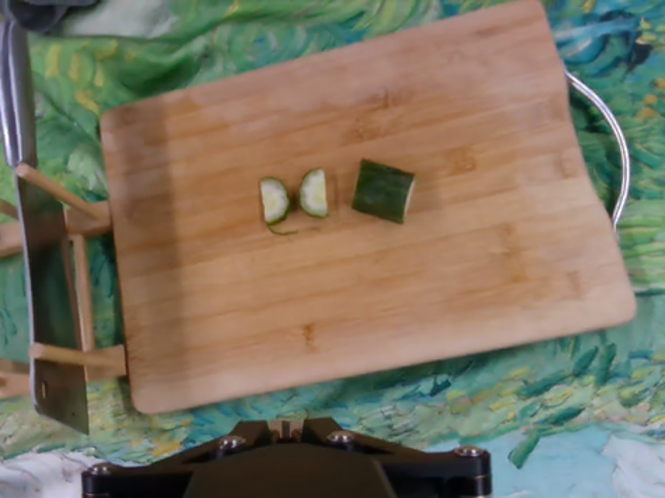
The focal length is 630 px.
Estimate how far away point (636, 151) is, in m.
0.427
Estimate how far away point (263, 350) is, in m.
0.434
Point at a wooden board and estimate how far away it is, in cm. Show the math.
Location: (263, 312)
Endpoints: (118, 251), (582, 160)
Size in pixels = sqrt((582 - 118)^2 + (251 - 160)^2) = 473 px
Physical size ≈ 33.1 cm
Distance = focal length * physical size / size in pixels = 630 * 33.1 / 473 = 44.1 cm
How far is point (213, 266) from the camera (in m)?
0.454
